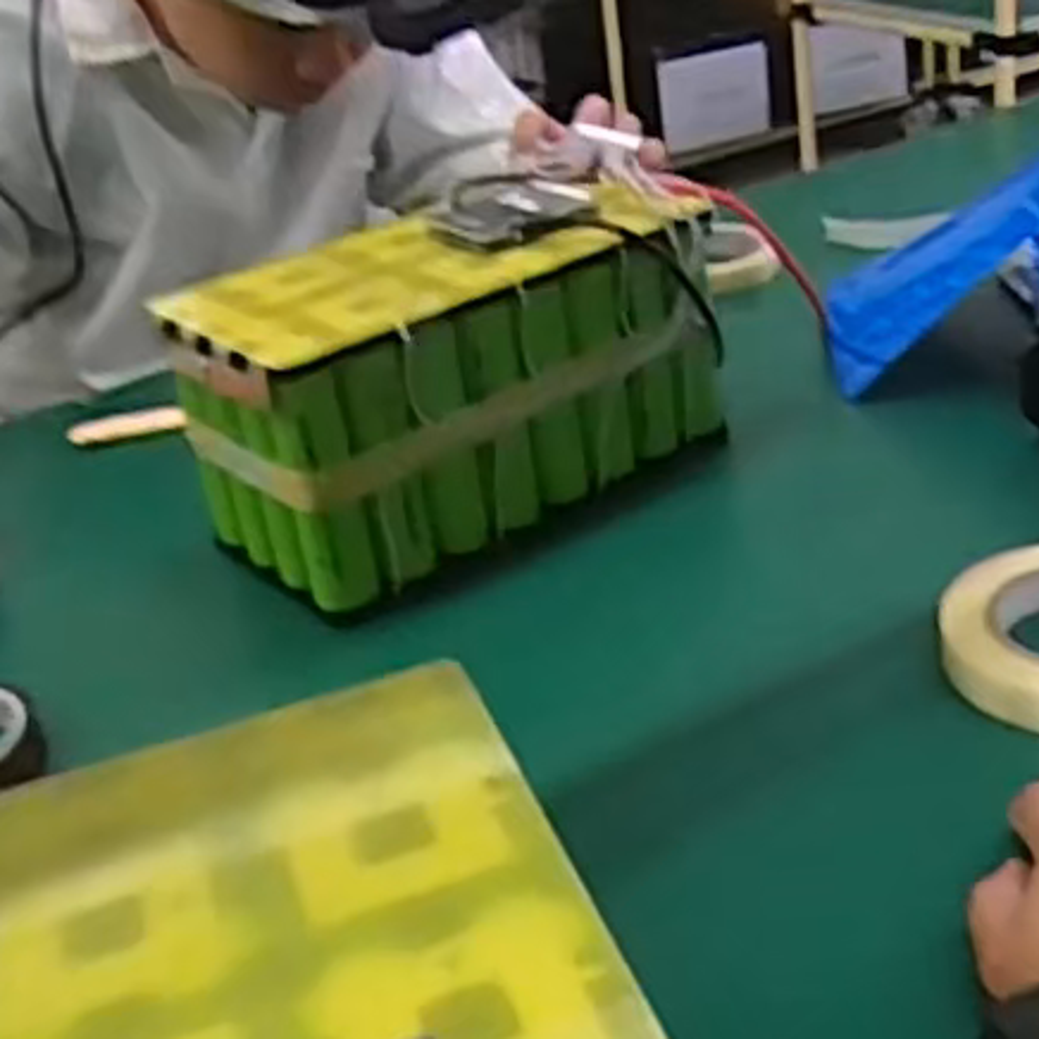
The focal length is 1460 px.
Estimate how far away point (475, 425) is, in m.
0.740
